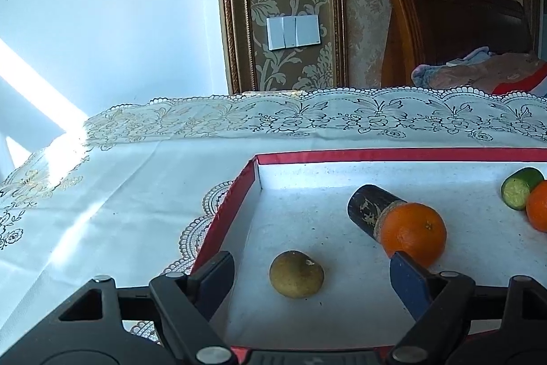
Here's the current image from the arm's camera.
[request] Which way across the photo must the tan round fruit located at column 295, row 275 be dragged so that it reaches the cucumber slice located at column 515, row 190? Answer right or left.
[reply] right
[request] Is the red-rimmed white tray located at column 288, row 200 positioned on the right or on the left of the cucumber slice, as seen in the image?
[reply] left
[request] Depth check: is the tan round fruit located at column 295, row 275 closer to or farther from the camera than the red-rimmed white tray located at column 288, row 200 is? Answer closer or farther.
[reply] closer
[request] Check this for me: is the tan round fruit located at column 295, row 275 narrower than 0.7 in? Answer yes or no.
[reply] no
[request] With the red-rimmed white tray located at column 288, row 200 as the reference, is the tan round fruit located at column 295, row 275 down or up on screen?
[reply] down
